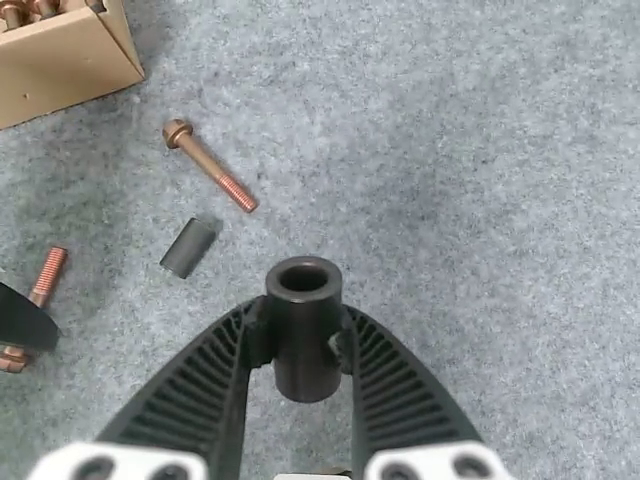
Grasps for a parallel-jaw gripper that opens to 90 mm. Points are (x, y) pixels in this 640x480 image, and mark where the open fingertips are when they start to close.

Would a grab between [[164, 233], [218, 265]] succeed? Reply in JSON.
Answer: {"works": true}

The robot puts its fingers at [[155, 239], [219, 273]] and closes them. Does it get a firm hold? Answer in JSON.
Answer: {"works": true}

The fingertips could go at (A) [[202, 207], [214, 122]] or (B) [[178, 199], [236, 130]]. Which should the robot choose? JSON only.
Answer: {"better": "B", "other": "slips"}

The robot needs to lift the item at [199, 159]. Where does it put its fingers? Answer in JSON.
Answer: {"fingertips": [[195, 189], [231, 150]]}

